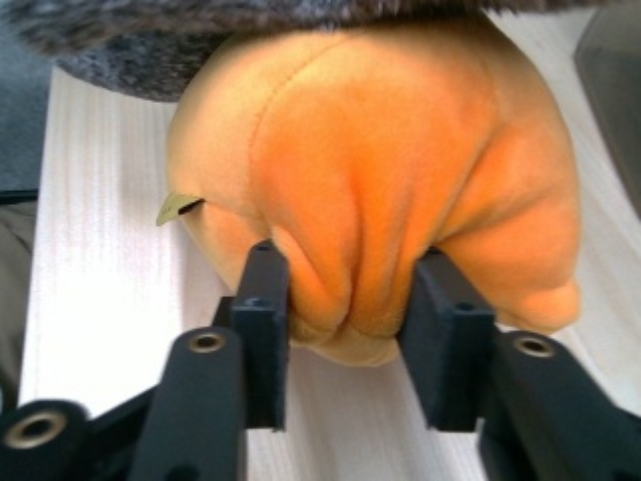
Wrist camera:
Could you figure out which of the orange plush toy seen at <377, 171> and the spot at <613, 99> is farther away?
The spot at <613, 99>.
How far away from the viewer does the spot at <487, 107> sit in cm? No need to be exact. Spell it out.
Eight centimetres.
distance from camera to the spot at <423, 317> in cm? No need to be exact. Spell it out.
Eight centimetres.
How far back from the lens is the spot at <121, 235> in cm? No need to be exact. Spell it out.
Nineteen centimetres.
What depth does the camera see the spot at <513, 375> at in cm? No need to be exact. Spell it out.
Six centimetres.
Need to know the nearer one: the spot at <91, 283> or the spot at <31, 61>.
The spot at <91, 283>.
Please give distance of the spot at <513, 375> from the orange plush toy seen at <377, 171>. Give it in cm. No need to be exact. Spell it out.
Four centimetres.
